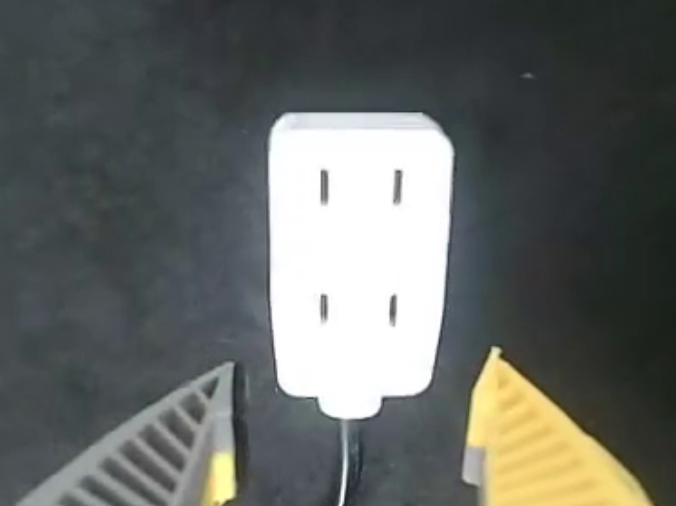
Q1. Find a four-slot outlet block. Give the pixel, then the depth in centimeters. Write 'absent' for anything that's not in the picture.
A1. column 361, row 254, 14 cm

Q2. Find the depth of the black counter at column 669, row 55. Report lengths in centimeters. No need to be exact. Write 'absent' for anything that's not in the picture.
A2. 15 cm

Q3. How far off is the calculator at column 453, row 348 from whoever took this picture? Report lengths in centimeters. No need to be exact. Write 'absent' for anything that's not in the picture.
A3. absent

